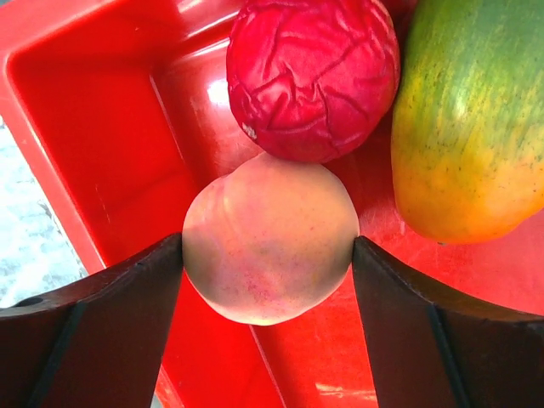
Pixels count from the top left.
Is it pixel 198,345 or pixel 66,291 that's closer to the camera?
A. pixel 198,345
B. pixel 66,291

B

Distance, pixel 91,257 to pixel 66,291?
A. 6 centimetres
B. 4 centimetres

A

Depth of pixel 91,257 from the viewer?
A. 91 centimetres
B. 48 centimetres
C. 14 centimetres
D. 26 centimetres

C

